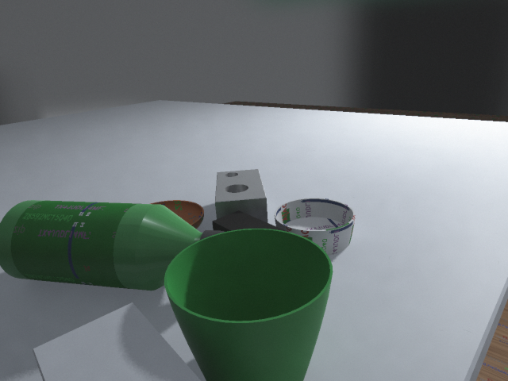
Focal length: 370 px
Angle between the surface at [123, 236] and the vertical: 41°
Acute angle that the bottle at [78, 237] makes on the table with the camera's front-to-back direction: 76°
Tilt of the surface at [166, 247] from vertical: 27°
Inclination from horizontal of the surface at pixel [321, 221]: 1°
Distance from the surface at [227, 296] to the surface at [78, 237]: 0.120 m
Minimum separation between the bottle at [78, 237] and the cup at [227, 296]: 0.030 m
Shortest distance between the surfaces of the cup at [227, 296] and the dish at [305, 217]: 0.087 m
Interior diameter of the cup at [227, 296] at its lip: 0.084 m
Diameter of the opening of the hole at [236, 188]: 0.025 m
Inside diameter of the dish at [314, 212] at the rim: 0.072 m
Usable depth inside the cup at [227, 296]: 0.064 m
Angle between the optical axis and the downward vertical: 69°
